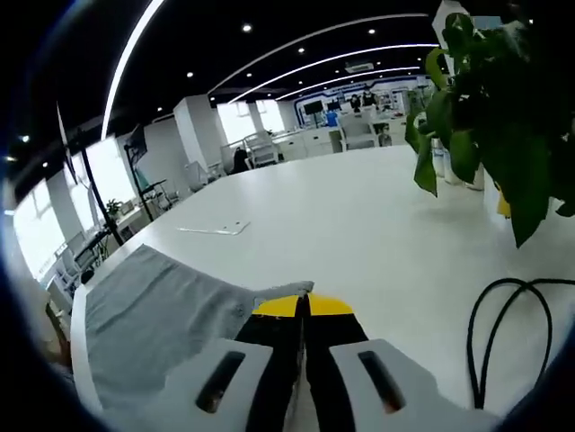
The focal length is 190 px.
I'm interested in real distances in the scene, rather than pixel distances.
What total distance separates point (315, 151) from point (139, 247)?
245.0 cm

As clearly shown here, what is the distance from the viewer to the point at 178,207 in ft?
2.802

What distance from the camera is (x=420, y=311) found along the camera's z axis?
129mm

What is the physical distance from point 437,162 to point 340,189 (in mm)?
243

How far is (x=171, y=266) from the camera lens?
1.089 ft

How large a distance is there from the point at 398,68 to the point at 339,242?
271.34 inches

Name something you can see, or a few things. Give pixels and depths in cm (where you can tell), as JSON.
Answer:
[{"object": "potted plant", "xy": [503, 108]}, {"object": "white table", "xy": [359, 207], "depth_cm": 33.6}, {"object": "paper", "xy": [214, 229], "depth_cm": 44.5}, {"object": "towel", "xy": [153, 306], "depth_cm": 22.5}]

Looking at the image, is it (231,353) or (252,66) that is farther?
(252,66)

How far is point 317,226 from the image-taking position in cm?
32.2

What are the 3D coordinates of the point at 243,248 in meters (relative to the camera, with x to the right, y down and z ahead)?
(-0.096, 0.069, 0.326)

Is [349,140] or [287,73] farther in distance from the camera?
[287,73]

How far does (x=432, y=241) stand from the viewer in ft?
0.650

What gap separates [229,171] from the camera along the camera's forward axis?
2.965 m

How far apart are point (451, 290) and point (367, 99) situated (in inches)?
235.01

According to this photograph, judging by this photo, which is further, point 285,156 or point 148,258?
point 285,156

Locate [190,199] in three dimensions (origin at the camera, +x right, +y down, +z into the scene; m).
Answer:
(-0.571, -0.058, 0.914)

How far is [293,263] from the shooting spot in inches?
10.01

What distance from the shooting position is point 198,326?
18.3cm
